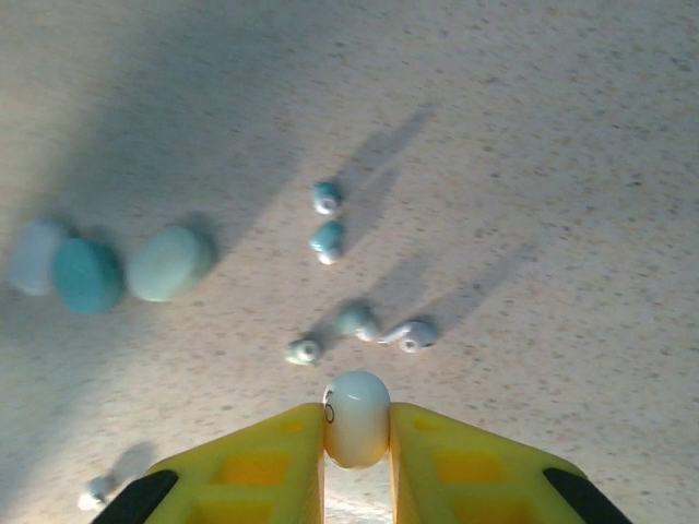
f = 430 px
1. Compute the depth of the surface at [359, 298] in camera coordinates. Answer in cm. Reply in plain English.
In this image, the depth of the surface at [359, 298] is roughly 26.9 centimetres.
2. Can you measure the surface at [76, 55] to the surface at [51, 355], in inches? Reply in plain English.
The direct distance between the surface at [76, 55] and the surface at [51, 355] works out to 10.2 inches.
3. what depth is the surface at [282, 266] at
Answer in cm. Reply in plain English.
The surface at [282, 266] is at a depth of 28.7 centimetres.
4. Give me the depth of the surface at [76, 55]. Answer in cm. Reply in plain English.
Seen from the camera, the surface at [76, 55] lies at a depth of 37.1 centimetres.
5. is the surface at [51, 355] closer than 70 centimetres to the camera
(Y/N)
Y
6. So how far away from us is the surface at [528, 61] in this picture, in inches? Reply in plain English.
In camera coordinates, the surface at [528, 61] has a depth of 10.2 inches.
